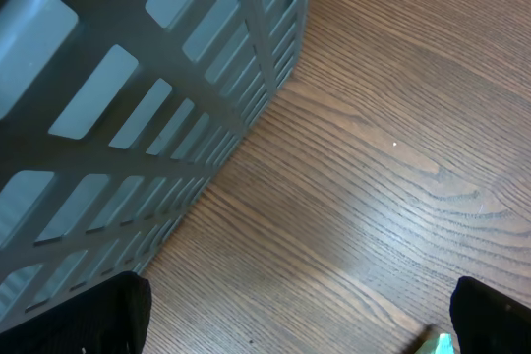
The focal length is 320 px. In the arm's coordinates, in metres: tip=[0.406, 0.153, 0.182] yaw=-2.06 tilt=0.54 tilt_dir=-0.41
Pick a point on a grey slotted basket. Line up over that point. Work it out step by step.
Grey slotted basket: pixel (113, 170)
Spot straight below the gripper: (305, 234)
Error right in the image ≈ -0.072 m
Error up in the image ≈ 0.038 m
Image right, in the arm's axes = (cos(yaw), sin(yaw)) = (cos(-2.06), sin(-2.06)) = (-0.470, -0.883)
Image up, in the arm's axes = (-sin(yaw), cos(yaw)) = (0.883, -0.470)
Move = error right × image right + error up × image up = -0.072 × (-0.470, -0.883) + 0.038 × (0.883, -0.470) = (0.067, 0.046) m
Goal = tip + move = (0.406, 0.153) + (0.067, 0.046) = (0.473, 0.199) m
Distance to move = √(0.067² + 0.046²) = 0.081 m
Lined up already (within 0.02 m)? 0.081 ≥ 0.02, so no
